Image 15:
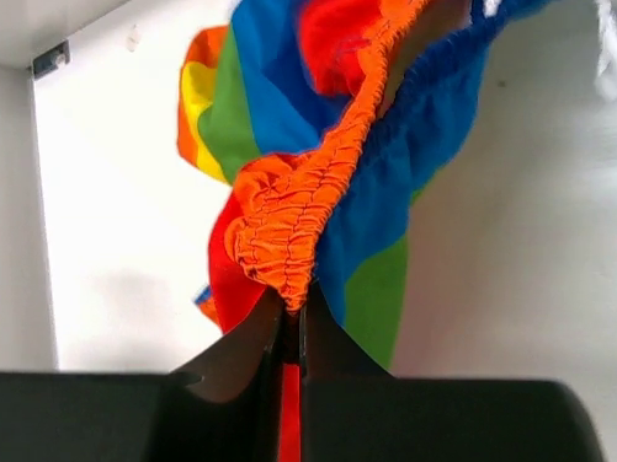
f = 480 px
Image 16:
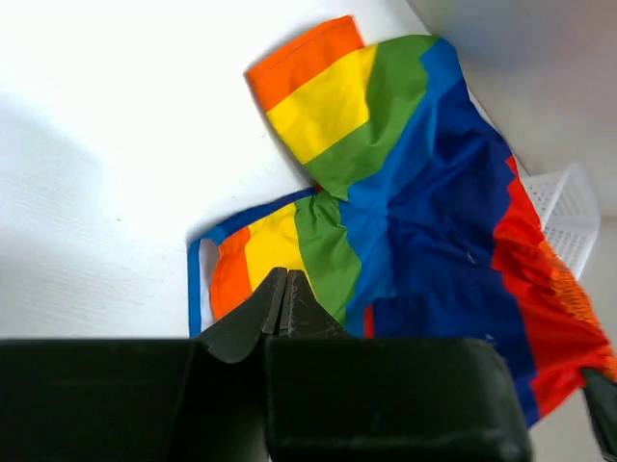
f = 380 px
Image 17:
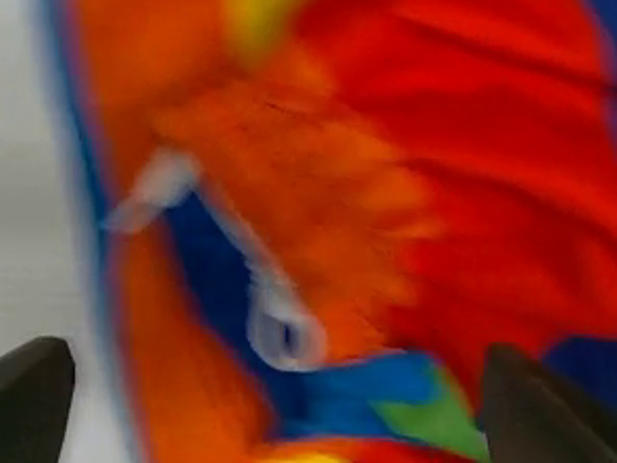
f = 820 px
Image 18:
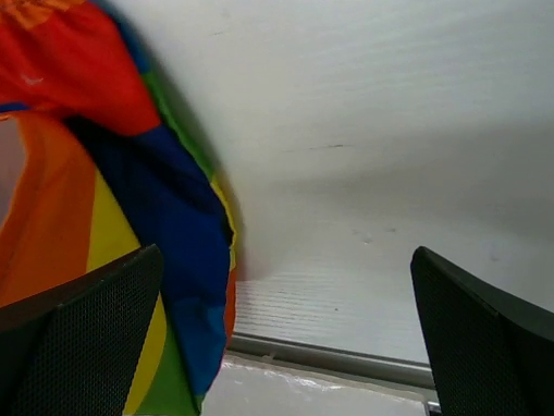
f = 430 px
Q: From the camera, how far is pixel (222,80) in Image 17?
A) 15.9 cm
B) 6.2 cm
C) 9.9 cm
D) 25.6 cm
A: D
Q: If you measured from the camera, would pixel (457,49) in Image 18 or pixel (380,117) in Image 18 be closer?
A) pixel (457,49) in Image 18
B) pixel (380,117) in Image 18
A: A
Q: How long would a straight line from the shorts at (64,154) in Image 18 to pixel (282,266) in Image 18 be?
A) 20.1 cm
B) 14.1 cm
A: B
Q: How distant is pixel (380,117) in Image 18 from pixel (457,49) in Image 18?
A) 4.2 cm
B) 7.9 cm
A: A
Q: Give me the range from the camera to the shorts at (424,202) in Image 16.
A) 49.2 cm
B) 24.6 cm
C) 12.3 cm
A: A
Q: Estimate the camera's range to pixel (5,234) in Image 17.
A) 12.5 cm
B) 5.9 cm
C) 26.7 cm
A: C
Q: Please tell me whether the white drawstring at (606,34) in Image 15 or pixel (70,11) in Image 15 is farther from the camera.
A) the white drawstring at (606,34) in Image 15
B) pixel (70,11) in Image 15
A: B
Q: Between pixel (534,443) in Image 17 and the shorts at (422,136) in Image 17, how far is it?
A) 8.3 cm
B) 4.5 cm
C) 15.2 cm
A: C
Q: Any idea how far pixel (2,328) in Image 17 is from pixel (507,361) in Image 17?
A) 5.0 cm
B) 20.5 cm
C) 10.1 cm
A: B
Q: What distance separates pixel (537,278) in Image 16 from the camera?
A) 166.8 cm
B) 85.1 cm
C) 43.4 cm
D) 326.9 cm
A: C
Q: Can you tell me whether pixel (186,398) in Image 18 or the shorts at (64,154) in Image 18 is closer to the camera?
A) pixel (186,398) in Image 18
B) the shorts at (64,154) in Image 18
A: B
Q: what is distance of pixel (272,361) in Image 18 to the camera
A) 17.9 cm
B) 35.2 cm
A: B
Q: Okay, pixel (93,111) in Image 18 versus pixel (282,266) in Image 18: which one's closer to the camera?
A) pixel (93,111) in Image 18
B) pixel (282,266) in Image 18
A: A
